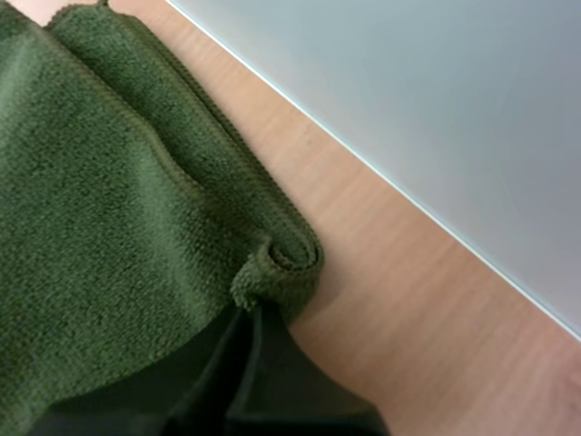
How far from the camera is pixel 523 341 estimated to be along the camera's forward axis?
114 mm

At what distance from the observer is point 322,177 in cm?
13.7

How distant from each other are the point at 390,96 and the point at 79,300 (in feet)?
0.470

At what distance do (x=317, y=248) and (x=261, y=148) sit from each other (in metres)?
0.048

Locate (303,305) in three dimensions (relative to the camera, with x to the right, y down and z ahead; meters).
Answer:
(0.003, 0.030, 0.123)

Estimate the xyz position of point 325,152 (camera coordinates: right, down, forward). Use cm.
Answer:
(1.2, -2.7, 14.0)

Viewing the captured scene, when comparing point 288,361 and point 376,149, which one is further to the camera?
point 376,149

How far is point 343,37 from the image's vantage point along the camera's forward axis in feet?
0.488

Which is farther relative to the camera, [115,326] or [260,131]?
[260,131]

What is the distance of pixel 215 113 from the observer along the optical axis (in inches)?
5.69

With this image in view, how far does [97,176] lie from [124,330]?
0.061 meters

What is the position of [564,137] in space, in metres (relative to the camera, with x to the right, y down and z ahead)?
(0.099, -0.031, 0.128)

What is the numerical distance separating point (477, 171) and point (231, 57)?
0.114 meters

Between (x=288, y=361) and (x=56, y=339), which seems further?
(x=56, y=339)

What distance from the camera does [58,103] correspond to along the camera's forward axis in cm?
14.5

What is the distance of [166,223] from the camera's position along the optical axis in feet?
0.425

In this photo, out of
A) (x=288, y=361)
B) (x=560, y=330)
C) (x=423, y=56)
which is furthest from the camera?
(x=423, y=56)

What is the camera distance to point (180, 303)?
124mm

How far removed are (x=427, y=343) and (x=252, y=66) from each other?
13.1 cm

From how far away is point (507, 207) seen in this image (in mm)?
125

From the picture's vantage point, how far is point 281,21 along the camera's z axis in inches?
6.07

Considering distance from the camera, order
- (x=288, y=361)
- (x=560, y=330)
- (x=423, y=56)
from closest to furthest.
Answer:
(x=288, y=361), (x=560, y=330), (x=423, y=56)

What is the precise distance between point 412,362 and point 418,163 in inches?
2.81
